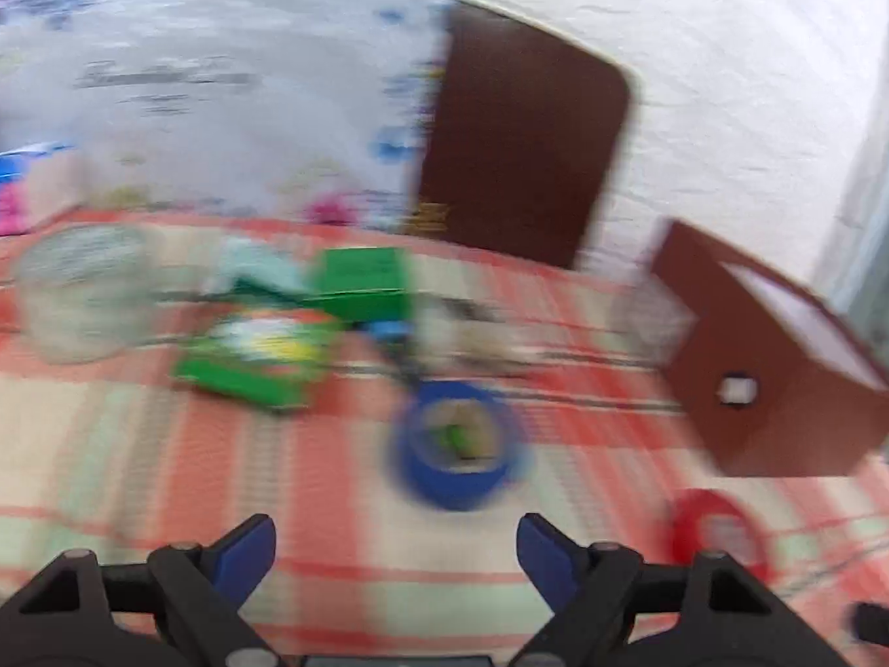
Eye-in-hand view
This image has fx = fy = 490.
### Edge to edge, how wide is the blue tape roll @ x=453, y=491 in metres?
0.051 m

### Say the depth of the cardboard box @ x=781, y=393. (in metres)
0.219 m

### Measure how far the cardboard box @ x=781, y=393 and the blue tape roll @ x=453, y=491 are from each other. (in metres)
0.208 m

